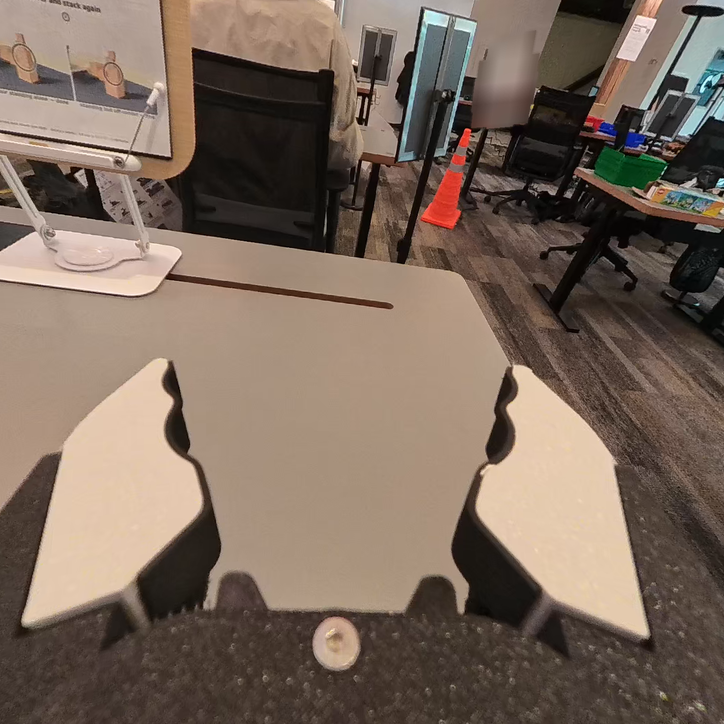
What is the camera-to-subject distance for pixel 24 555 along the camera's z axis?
57 millimetres

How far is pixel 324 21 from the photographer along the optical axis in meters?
1.087

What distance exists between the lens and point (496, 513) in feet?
0.235

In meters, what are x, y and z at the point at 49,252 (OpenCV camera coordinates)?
(-0.458, -0.158, 0.536)

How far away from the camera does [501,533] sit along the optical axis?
2.66 inches

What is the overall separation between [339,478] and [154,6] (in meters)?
0.493

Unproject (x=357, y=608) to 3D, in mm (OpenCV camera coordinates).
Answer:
(-4, 173, 254)

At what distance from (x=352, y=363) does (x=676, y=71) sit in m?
7.188

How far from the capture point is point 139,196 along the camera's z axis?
1662mm

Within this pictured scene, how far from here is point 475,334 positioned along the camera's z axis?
0.581 meters

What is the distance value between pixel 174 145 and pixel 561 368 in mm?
1974

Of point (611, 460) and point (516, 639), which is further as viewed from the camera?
point (611, 460)

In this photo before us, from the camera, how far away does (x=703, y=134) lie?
3.339 metres

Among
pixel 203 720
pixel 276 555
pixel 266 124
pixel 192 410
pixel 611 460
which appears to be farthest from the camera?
pixel 266 124

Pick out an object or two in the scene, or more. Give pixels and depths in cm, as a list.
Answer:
- table (303, 394): 40.9 cm

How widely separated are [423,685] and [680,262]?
11.675ft

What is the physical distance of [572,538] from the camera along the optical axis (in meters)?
0.068
